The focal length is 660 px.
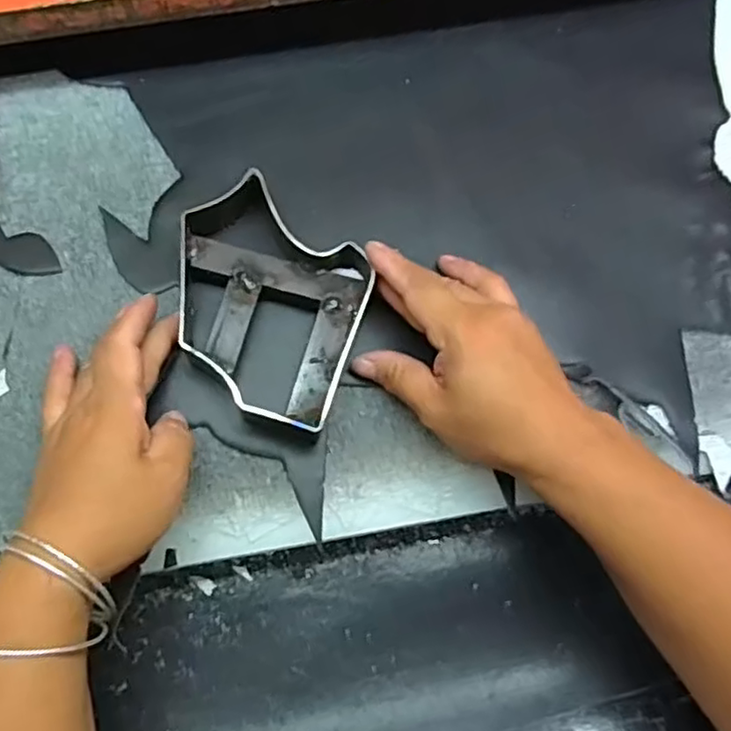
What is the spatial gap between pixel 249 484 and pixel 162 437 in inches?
2.44

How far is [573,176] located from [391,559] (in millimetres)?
269

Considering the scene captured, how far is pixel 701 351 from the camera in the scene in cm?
41.8

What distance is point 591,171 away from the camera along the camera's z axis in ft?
1.458

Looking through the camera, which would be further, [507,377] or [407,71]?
[407,71]

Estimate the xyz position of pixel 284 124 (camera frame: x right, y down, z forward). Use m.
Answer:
(-0.055, -0.158, 0.427)

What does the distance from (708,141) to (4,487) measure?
49.2cm

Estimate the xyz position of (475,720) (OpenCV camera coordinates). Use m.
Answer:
(0.057, 0.192, 0.366)

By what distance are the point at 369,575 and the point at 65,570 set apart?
0.590ft

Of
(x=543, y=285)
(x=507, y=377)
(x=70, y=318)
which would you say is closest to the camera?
(x=507, y=377)

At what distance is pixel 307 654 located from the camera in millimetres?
373

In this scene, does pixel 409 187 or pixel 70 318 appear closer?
pixel 70 318

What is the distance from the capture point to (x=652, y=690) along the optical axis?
1.237 feet

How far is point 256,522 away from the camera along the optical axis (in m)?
0.357

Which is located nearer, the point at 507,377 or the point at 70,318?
the point at 507,377

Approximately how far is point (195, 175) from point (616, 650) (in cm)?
37.6

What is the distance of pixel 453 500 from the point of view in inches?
14.80

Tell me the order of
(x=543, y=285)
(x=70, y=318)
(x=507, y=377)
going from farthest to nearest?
(x=543, y=285) → (x=70, y=318) → (x=507, y=377)

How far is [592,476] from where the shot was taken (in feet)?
1.098

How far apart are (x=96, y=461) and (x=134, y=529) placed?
3.6 cm

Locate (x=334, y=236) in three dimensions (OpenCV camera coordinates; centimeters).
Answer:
(-2.2, -8.2, 41.7)

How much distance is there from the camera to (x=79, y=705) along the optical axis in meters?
0.272

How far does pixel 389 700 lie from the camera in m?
0.369
